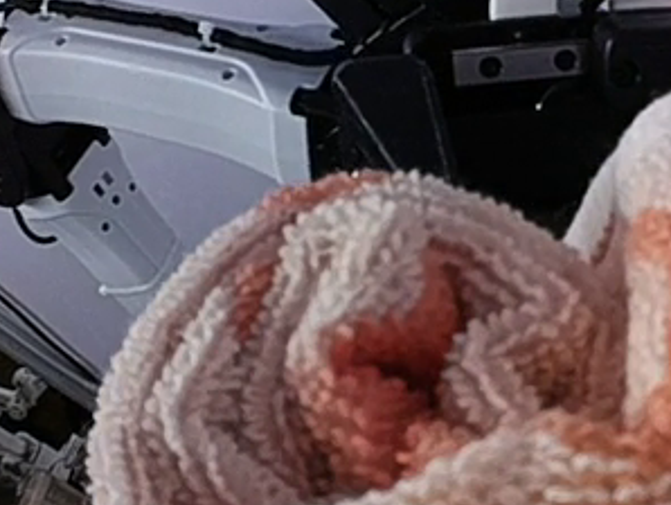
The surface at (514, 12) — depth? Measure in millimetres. 196 mm
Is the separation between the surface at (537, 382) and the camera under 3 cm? no
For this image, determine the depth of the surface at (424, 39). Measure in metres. 0.187 m
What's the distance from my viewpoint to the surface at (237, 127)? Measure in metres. 0.326 m
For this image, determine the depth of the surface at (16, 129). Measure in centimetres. 38.6 cm
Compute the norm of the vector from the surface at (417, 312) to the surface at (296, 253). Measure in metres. 0.012 m
